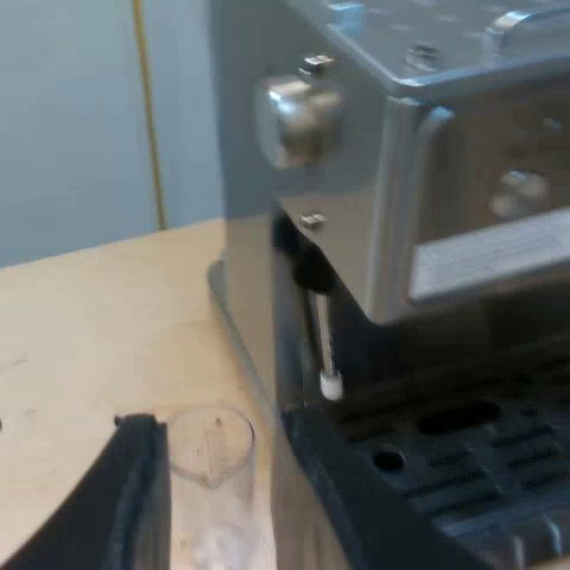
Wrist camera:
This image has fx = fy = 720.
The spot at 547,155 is 28.8 cm above the table.
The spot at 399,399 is 5.6 cm above the table.
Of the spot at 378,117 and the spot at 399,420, the spot at 378,117 is higher.
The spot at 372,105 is 31.1 cm above the table.
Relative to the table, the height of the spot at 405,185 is 28.9 cm.
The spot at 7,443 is 0.0 cm above the table.
